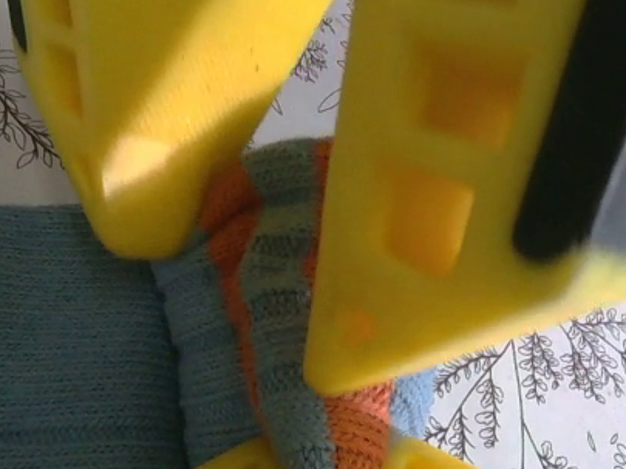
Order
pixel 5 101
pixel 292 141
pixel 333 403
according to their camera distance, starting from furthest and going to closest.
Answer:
pixel 5 101 → pixel 292 141 → pixel 333 403

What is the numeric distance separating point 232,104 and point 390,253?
0.057 m

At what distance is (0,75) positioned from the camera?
0.136 metres

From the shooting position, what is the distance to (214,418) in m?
0.094

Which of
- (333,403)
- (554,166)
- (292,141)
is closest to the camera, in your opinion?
(554,166)

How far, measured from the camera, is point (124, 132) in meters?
0.092

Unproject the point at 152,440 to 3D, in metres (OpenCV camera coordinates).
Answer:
(-0.027, 0.034, 0.099)

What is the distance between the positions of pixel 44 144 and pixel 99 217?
0.047 metres

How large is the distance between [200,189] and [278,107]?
0.062 m

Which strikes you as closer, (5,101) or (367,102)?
(367,102)

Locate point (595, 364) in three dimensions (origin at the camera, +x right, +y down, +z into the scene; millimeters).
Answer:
(78, 36, 162)

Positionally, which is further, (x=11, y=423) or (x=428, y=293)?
(x=11, y=423)

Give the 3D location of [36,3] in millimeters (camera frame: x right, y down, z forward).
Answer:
(-41, -34, 91)

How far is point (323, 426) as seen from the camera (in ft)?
0.244

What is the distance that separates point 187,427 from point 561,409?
10.0cm

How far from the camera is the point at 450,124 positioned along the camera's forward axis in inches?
2.15

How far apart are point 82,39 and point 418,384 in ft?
0.223

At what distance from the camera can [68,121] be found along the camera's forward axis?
0.095 meters

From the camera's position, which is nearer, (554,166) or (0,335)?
(554,166)

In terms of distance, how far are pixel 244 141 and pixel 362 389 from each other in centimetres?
5.4

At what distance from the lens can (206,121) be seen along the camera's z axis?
4.06 inches

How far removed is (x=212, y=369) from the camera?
97 millimetres

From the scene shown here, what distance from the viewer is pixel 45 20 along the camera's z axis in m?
0.091
